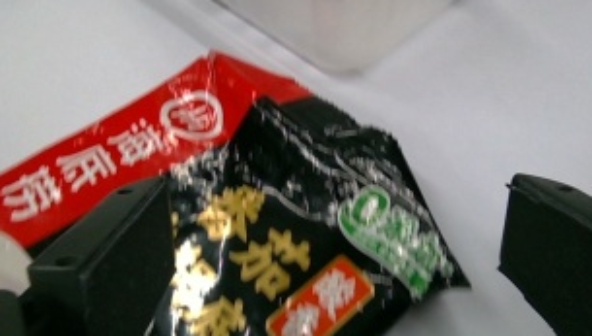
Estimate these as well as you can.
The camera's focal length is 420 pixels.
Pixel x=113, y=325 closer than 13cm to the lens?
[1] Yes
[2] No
[1]
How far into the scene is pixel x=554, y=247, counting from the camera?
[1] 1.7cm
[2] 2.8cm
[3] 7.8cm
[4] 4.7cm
[3]
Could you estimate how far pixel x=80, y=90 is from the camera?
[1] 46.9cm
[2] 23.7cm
[2]
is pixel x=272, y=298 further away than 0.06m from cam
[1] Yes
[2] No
[1]
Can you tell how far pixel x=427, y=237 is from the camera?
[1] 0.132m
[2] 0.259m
[1]
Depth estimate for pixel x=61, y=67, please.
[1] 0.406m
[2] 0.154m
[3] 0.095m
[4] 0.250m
[4]
